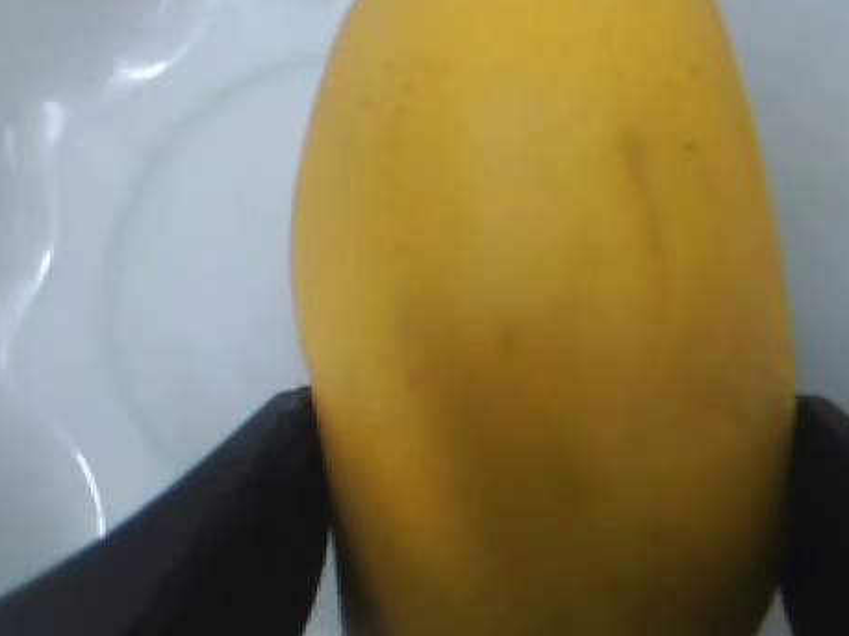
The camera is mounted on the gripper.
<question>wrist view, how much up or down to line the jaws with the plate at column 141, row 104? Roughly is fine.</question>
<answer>Seen from the wrist camera, the plate at column 141, row 104 sits off the gripper axis vertically, at 3 cm up.</answer>
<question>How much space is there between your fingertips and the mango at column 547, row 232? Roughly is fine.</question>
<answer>Straight-line range from the fingertips to the mango at column 547, row 232: 5 cm.</answer>
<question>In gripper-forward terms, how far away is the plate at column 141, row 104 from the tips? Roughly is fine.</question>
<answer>The forward distance from the fingertips along the tool axis to the plate at column 141, row 104 is 7 cm.</answer>
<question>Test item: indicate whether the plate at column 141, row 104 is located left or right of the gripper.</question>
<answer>The side of the gripper that the plate at column 141, row 104 is on is the left.</answer>
